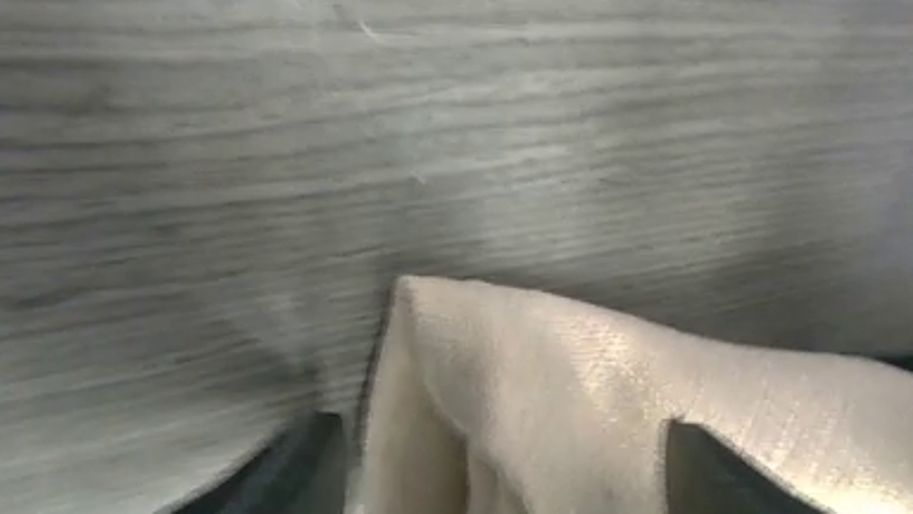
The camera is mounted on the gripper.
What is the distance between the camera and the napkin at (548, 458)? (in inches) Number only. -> 6.0
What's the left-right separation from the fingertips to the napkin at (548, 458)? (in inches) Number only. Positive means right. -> 0.3
